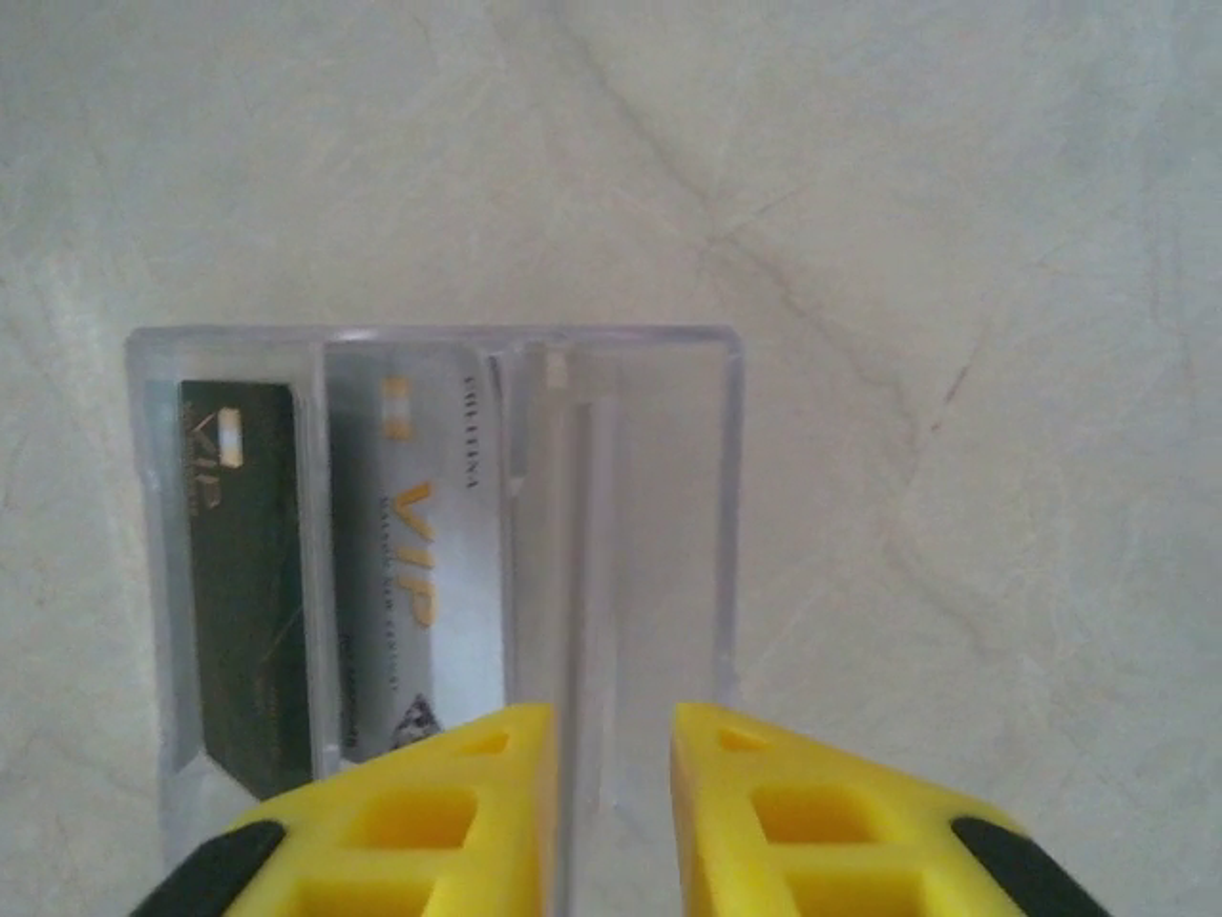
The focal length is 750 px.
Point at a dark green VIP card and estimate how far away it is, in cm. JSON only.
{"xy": [239, 428], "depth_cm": 13.6}
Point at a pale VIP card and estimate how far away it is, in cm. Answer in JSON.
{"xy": [417, 463], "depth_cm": 13.1}
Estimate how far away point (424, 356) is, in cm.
12.6
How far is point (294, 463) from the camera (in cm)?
13.1
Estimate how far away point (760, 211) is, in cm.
17.2
